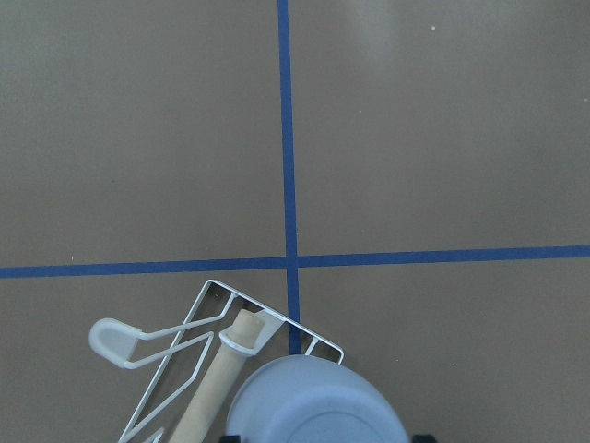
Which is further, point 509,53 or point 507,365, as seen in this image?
point 509,53

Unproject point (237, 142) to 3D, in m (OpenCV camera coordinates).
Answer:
(-0.052, -0.073, 0.387)

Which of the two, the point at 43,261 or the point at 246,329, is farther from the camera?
the point at 43,261

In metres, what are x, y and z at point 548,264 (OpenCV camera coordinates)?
(0.209, 0.034, 0.352)

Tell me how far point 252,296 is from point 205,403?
0.577 feet

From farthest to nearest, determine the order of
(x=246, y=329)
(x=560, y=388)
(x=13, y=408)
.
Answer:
(x=13, y=408)
(x=560, y=388)
(x=246, y=329)

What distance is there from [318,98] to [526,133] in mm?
182

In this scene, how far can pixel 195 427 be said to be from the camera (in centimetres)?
19.2

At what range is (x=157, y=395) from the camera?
0.362 metres

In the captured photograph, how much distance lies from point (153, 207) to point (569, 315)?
1.191 ft

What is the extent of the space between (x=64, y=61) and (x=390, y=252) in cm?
35.6

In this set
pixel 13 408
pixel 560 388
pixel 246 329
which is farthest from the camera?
pixel 13 408

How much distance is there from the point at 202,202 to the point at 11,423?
0.255m

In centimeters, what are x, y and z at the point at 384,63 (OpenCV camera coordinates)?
(8.1, -14.4, 38.5)

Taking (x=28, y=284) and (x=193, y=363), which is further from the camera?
(x=28, y=284)

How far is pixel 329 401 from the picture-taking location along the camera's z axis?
186mm

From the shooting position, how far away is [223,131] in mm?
389

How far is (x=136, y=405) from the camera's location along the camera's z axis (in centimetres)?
36.3

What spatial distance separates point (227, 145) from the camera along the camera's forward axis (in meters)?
0.387

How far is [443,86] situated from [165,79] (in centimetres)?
25.4

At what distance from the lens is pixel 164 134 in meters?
0.393

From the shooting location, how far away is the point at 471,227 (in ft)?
1.184

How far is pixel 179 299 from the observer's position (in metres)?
0.373
